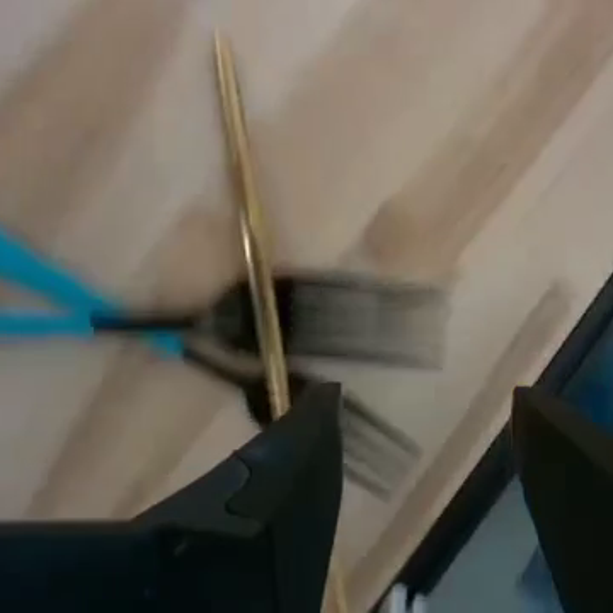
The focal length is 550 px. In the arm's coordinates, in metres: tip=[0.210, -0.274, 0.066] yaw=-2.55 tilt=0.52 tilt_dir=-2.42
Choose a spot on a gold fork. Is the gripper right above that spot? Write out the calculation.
Gold fork: pixel (257, 266)
Spot straight below the gripper: (303, 321)
Gap right in the image ≈ -0.013 m
Gap up in the image ≈ 0.018 m
Image right, in the arm's axes = (cos(yaw), sin(yaw)) = (cos(-2.55), sin(-2.55)) = (-0.830, -0.558)
Image up, in the arm's axes = (-sin(yaw), cos(yaw)) = (0.558, -0.830)
Move = gap right * image right + gap up * image up = -0.013 * (-0.830, -0.558) + 0.018 * (0.558, -0.830) = (0.021, -0.008) m
Target = tip + move = (0.210, -0.274) + (0.021, -0.008) = (0.231, -0.282) m
Length of the move = sqrt(0.021^2 + (-0.008)^2) = 0.022 m
Lined up (within 0.02 m)? 0.022 >= 0.02, so no
